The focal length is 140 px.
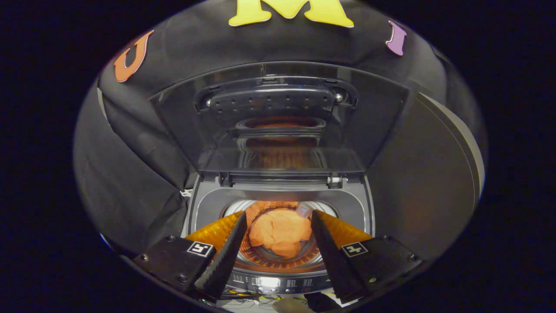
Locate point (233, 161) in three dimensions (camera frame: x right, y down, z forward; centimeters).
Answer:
(-8.2, 0.7, 22.9)

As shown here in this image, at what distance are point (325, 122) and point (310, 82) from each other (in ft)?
0.194

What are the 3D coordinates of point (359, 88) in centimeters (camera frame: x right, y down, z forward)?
(8.7, -9.0, 12.1)

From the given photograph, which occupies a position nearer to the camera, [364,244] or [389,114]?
[364,244]

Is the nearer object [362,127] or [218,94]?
[218,94]

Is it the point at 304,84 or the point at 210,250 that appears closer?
the point at 210,250

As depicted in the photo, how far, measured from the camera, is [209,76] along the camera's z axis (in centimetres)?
11.4

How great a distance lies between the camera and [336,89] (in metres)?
0.126

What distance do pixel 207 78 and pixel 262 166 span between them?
0.577ft

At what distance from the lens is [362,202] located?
20.5 cm

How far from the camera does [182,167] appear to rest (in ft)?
2.730

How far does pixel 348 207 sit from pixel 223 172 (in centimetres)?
25.0

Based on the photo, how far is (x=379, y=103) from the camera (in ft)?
0.427

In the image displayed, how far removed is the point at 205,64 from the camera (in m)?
0.291

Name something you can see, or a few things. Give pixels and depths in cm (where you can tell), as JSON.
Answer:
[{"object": "drum", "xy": [269, 257]}, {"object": "control panel", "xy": [271, 283]}, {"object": "orange clothes", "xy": [280, 234]}, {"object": "lid", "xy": [278, 121], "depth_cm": 16.4}, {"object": "washing machine", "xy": [367, 208], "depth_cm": 19.7}]

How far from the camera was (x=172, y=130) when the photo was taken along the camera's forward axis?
17.5cm

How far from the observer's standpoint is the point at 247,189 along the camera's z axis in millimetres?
245

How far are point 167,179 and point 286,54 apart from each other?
1080 millimetres
